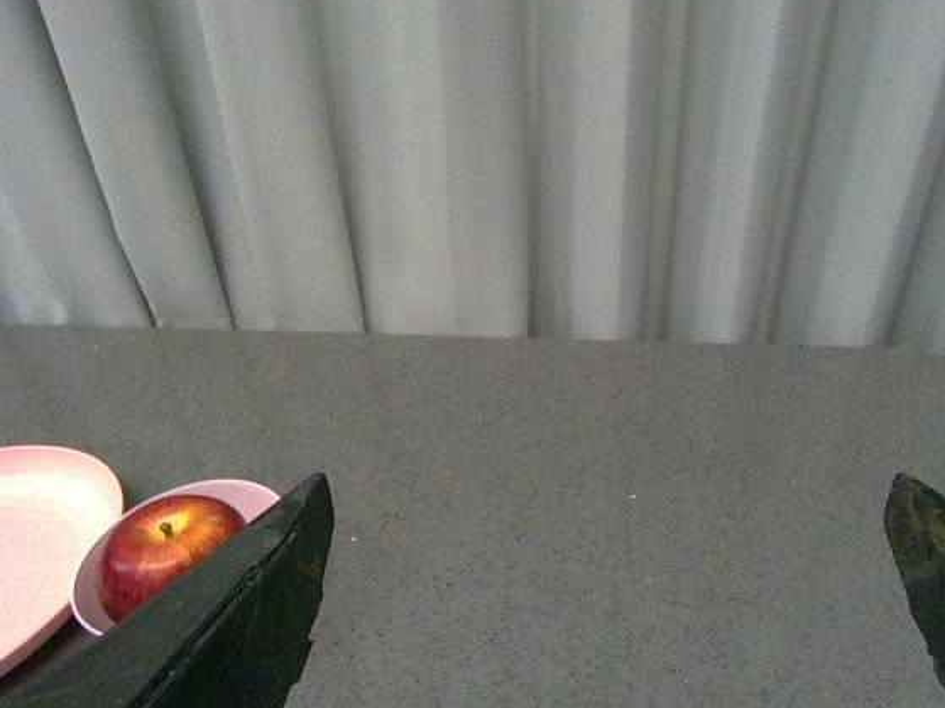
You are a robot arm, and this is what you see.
* **the apple at <166, 553> horizontal side vs hand:** left
* **remaining fingertip advance to the apple at <166, 553> (cm):** 18.0
